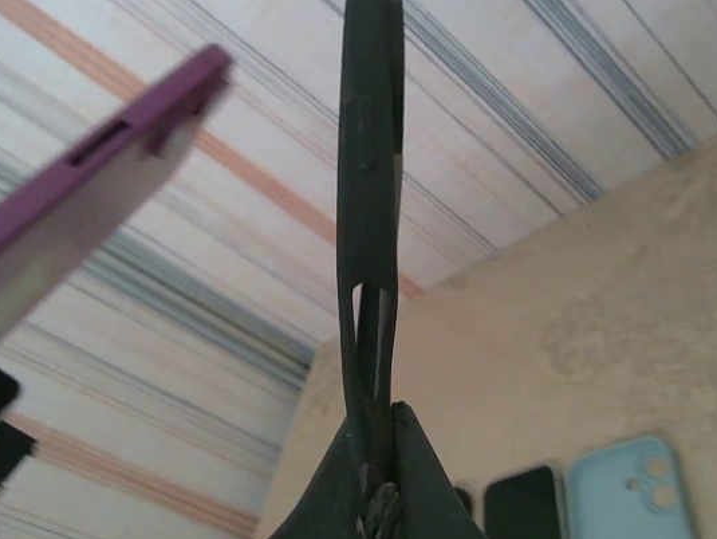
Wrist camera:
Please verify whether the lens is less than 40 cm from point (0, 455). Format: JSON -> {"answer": true}
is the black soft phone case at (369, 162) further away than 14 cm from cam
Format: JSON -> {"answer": false}
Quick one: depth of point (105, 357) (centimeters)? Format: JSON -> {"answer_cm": 73.4}
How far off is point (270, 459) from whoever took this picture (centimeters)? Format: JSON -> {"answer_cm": 81.6}
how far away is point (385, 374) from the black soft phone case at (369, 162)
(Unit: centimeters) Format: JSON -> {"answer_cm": 3.6}
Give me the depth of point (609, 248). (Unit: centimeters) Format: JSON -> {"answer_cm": 45.9}
